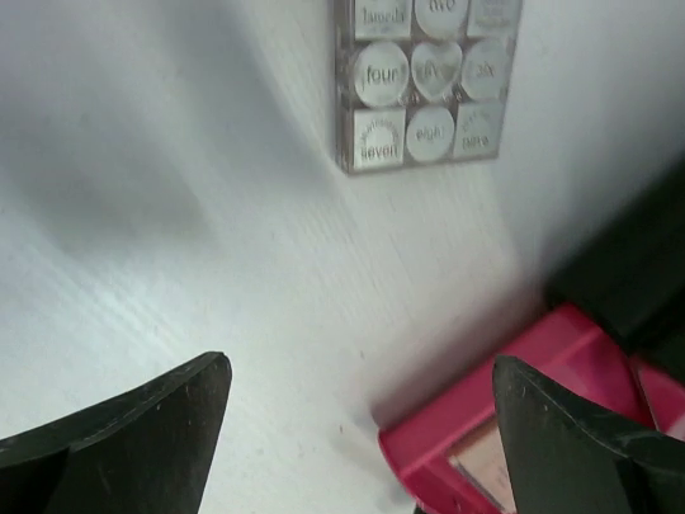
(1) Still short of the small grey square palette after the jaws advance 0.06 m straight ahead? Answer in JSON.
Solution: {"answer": true}
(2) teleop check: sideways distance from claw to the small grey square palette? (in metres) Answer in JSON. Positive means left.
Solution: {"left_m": -0.02}
